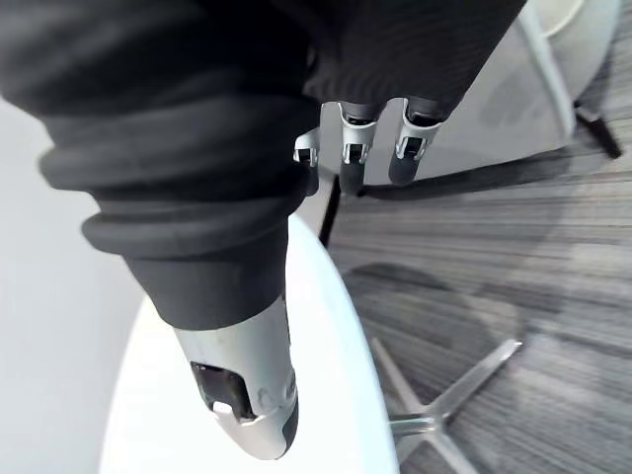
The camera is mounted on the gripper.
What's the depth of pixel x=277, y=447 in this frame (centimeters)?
8.5 centimeters or so.
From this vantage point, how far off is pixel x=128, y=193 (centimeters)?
4.9 centimeters.
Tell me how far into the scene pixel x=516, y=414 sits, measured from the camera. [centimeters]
That's 51.5 centimeters.
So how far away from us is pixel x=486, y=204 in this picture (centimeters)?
Roughly 65.7 centimeters.
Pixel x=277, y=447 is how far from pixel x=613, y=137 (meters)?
roughly 0.725 meters
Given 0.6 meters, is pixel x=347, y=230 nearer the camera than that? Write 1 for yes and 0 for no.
0
